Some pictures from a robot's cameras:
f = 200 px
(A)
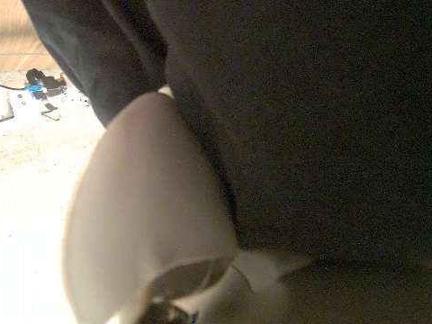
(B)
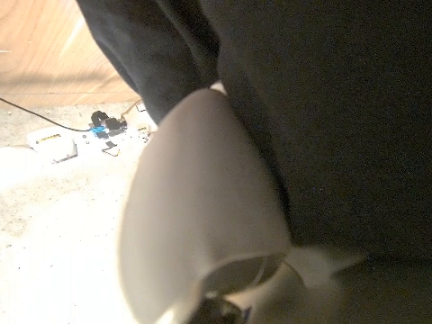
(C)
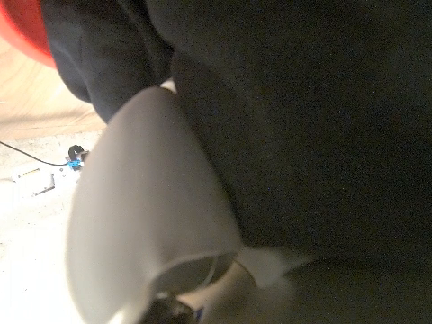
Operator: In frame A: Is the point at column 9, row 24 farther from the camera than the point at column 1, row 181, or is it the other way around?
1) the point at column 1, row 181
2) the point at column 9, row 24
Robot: 1
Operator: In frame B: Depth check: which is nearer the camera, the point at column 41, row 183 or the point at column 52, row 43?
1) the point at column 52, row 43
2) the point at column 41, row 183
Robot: 1
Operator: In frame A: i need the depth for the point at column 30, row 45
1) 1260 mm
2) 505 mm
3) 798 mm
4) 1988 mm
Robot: 2
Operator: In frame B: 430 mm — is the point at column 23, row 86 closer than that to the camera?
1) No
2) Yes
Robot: 1
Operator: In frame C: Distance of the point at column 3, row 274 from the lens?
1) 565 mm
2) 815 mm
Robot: 1
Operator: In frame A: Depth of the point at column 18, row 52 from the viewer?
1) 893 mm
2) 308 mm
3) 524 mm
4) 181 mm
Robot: 3
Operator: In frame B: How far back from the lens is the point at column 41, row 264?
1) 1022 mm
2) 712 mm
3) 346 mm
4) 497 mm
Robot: 2
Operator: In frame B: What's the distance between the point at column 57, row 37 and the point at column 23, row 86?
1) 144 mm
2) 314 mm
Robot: 2
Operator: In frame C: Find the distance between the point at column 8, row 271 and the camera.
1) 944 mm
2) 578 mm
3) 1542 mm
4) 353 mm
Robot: 2
